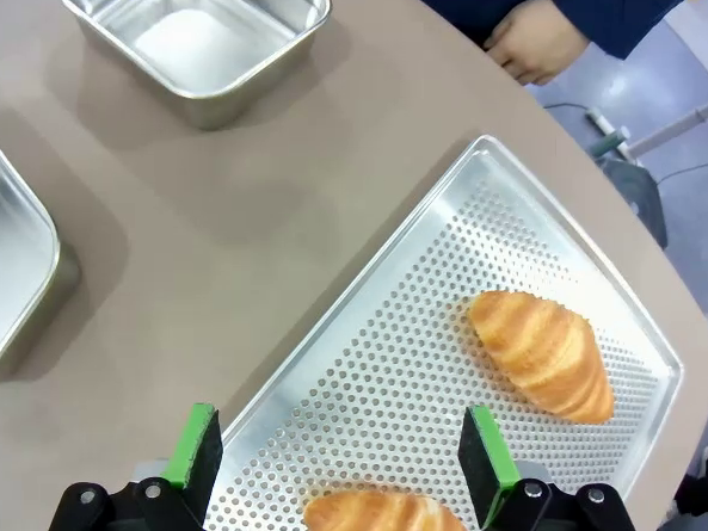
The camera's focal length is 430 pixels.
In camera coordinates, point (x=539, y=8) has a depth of 0.374 m.
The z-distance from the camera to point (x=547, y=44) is 0.394 m.
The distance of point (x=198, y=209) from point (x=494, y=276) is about 0.209 m.
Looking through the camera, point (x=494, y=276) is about 0.301 m away.
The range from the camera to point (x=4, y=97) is 0.241 m.
